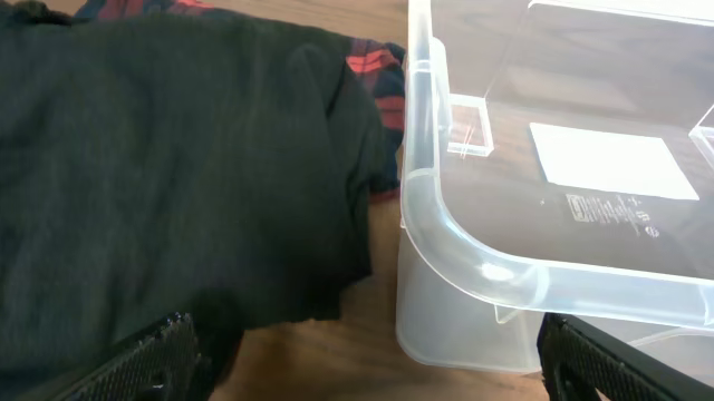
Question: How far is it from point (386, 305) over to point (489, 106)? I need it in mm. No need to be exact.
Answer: 227

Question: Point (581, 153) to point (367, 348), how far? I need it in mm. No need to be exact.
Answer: 252

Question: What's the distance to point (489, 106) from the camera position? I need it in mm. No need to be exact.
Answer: 344

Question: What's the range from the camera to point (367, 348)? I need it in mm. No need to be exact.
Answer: 200

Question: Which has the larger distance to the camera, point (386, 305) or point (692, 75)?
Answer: point (692, 75)

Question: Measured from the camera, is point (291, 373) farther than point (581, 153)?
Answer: no

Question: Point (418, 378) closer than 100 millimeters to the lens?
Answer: no

